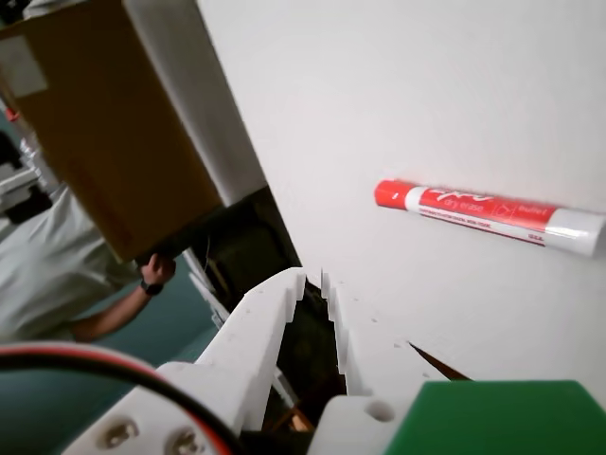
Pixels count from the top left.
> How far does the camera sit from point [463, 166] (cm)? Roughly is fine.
18 cm.
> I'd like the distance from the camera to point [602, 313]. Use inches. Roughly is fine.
6 in.
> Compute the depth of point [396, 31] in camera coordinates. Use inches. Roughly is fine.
7 in.
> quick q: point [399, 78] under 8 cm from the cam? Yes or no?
No.
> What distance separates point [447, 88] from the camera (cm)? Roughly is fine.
17 cm.
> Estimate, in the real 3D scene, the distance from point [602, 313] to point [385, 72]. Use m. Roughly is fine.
0.17 m.
